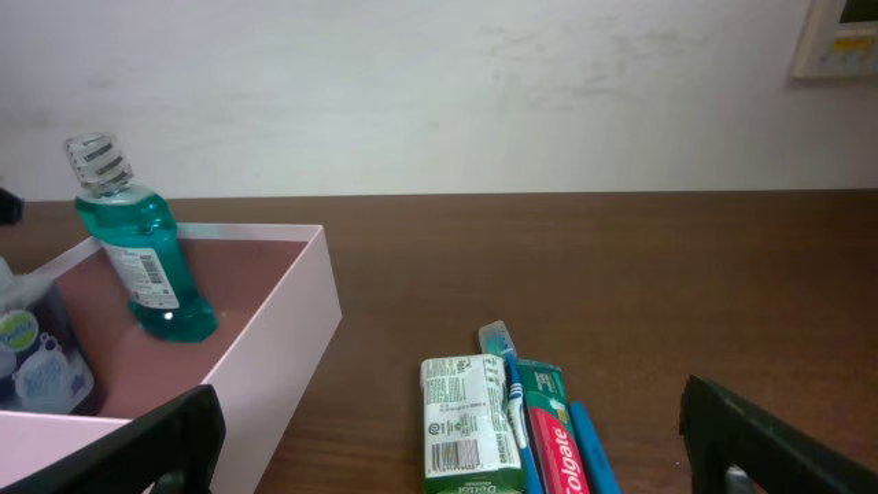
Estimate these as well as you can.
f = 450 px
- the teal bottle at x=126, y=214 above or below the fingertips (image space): above
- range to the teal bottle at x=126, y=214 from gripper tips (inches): 12.3
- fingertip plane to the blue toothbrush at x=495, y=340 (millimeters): 211
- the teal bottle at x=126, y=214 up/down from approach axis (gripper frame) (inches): 1.5 down
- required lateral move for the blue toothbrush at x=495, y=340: right
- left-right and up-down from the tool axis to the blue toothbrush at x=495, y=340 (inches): 1.8 to the right, then 5.5 down
